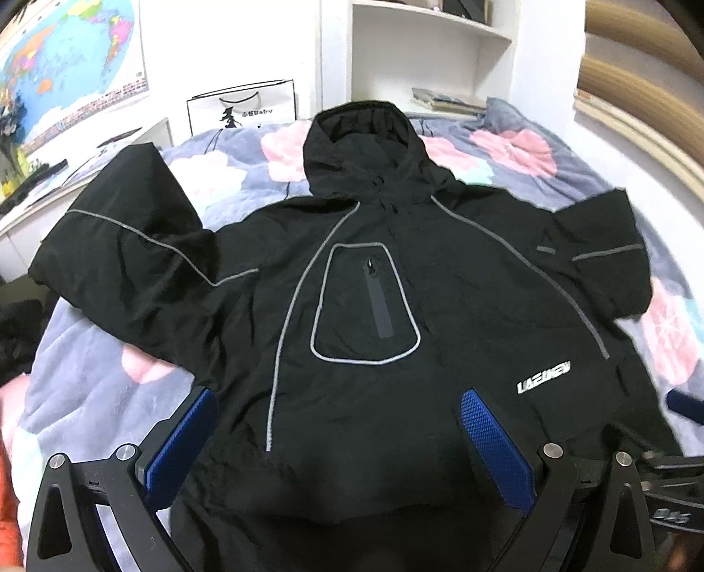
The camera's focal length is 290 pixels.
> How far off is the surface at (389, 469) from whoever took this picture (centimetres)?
17.5 centimetres or so.
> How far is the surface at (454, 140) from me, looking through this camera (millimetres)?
Estimated at 692 millimetres.
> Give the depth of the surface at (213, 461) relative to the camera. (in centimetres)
It's 17.6 centimetres away.
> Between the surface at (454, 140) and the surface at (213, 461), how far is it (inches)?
Best guess: 32.8 inches.
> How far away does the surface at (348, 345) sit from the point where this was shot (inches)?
9.9 inches.
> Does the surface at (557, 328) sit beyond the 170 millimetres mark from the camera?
yes
